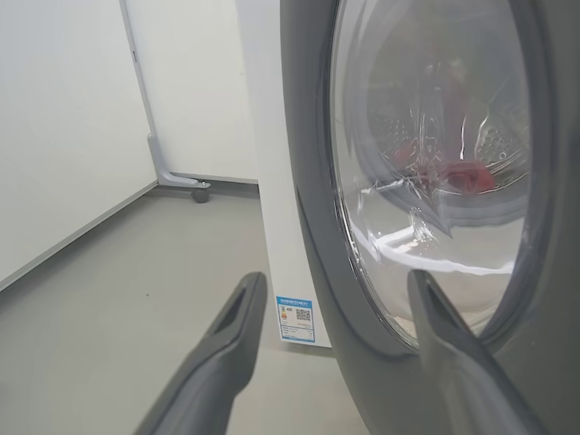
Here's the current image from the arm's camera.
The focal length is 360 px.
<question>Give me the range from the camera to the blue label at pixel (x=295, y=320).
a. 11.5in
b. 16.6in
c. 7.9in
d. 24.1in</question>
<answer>d.</answer>
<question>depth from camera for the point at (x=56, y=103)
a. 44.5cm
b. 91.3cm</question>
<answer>b.</answer>
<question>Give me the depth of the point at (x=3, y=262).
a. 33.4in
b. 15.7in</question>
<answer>a.</answer>
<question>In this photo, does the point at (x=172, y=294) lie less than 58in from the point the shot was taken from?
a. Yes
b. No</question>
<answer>a.</answer>
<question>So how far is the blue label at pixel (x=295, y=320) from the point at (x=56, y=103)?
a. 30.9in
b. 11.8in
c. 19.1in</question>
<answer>a.</answer>
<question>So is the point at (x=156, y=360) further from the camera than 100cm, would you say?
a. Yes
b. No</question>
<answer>b.</answer>
